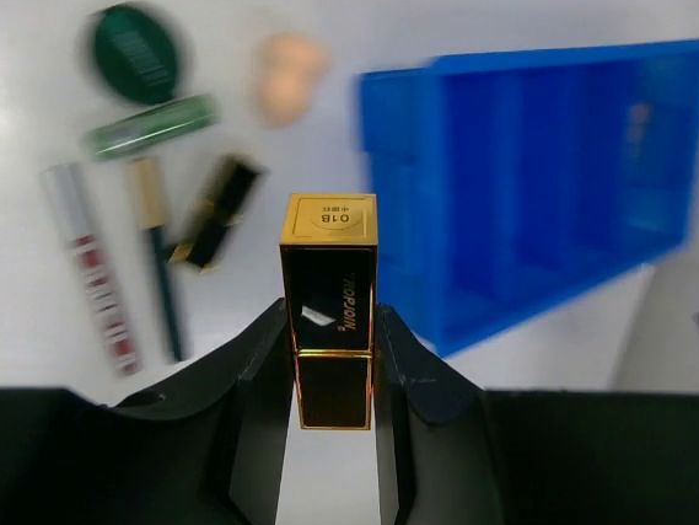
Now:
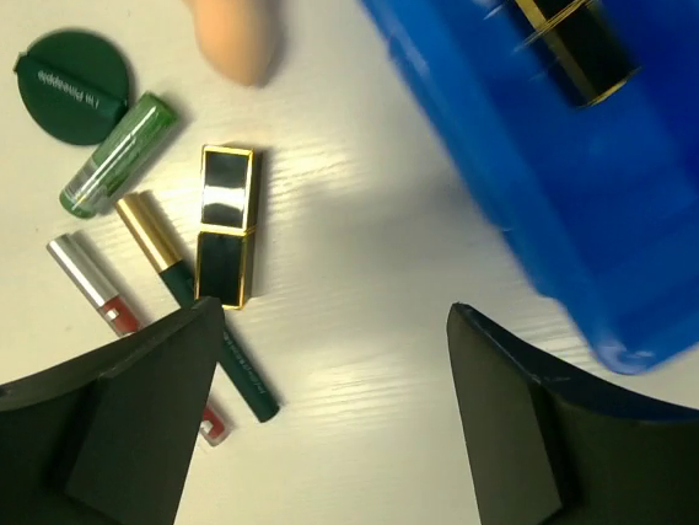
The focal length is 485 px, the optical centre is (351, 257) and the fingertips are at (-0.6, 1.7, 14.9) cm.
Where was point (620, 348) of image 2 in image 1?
[444, 340]
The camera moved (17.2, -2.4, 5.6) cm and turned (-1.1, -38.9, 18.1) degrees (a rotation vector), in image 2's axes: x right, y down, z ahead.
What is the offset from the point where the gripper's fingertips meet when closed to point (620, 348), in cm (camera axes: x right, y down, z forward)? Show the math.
In image 1: (444, 340)
Lens distortion: small
Corrected for the turn = (444, 340) rotated by (1.1, 38.9, -18.1) degrees = (955, 249)
Shift in x = 955 - 620 = 335 px
Pixels from centre = 955 - 351 = 604 px
Depth = (focal length * move right - pixels from centre * move ahead) / shift = (485 * 17.2 - 604 * 5.6) / 335 = (8342 - 3382.4) / 335 = 4959.6 / 335 = 14.8 cm
Right of the camera = (x - centre x) * depth / focal length = (620 - 351) * 14.8 / 485 = 8.2 cm
Down from the camera = (y - centre y) * depth / focal length = (348 - 257) * 14.8 / 485 = 2.8 cm
From the fingertips = (right, down, depth) - fingertips = (8.2, 2.8, 14.8) - (-0.6, 1.7, 14.9) = (8.8, 1.1, -0.1) cm
Would the fingertips close on that exact spot? no
